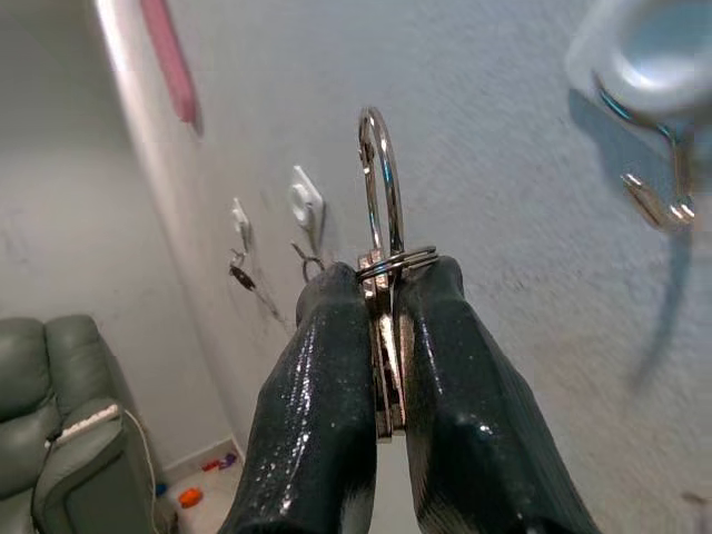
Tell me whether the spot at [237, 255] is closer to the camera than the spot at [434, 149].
No
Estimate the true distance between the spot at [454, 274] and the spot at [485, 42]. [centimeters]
Approx. 10.0 centimeters
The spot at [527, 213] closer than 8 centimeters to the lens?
No
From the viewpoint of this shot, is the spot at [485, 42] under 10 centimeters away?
No
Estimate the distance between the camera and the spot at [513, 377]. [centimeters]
Approx. 6.5 centimeters
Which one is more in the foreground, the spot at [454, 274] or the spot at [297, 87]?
The spot at [454, 274]
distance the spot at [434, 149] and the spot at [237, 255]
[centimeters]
Approx. 43.8 centimeters
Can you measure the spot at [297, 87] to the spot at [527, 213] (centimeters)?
Approx. 19.4 centimeters
